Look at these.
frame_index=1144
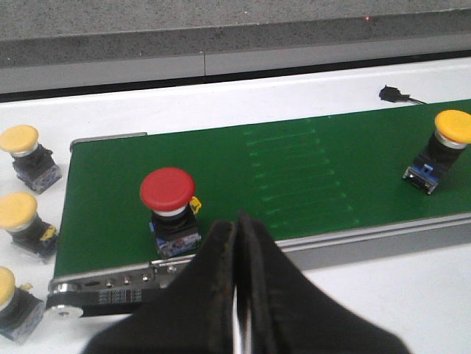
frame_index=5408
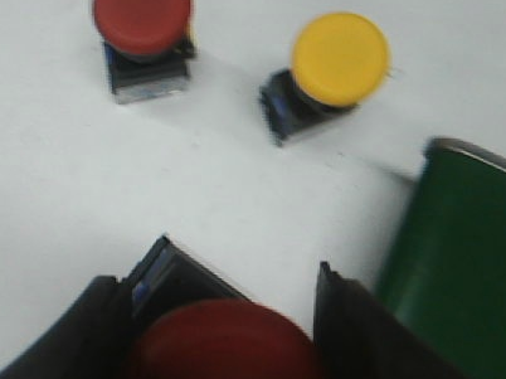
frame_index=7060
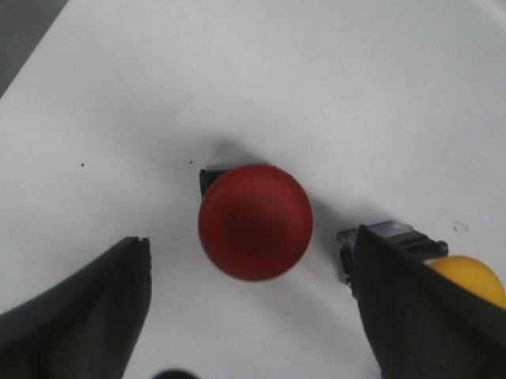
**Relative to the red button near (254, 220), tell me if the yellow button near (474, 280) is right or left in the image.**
Right

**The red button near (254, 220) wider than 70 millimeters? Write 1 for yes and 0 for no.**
0

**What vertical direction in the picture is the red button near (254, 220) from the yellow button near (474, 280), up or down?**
Up

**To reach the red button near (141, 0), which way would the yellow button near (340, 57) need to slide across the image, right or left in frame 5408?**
Left

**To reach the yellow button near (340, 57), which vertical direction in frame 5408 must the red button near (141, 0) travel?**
Down

